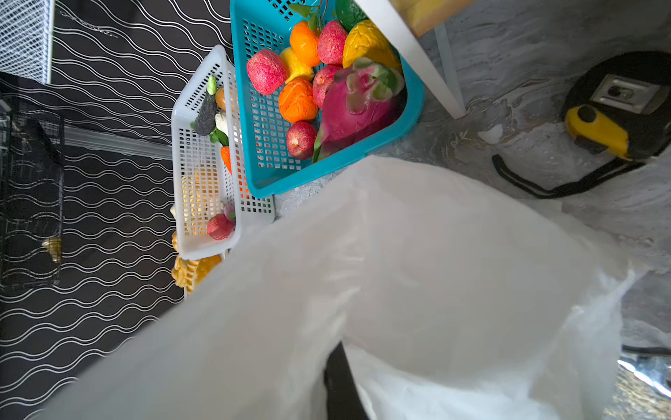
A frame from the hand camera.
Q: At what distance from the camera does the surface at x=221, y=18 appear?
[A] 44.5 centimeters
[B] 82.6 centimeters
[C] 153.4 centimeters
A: [A] 44.5 centimeters
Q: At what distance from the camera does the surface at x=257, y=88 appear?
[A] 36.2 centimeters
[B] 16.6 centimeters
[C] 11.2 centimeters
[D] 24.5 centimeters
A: [A] 36.2 centimeters
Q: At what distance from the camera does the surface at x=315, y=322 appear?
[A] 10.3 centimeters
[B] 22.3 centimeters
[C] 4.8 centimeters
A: [A] 10.3 centimeters
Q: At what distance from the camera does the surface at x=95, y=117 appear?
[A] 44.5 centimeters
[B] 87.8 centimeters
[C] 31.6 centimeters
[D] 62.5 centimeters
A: [D] 62.5 centimeters
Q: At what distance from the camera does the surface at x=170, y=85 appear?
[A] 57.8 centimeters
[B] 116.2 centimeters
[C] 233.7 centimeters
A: [A] 57.8 centimeters
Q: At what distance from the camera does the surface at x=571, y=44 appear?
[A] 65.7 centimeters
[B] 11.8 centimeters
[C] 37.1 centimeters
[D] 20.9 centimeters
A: [D] 20.9 centimeters
